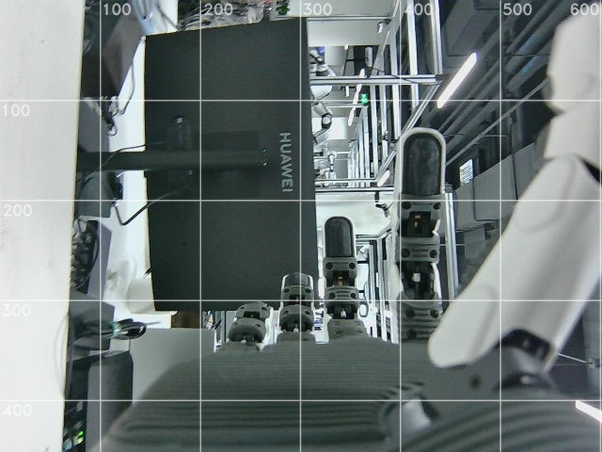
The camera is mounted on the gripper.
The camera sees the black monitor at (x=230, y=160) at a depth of 71.6 cm.
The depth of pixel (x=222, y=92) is 79.8 cm.
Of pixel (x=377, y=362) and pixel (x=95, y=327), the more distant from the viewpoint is pixel (x=95, y=327).
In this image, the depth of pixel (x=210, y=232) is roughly 79.6 cm.
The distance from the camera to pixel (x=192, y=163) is 71.2 cm.
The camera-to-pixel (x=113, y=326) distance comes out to 71.7 cm.
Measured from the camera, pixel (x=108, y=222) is 87.5 cm away.
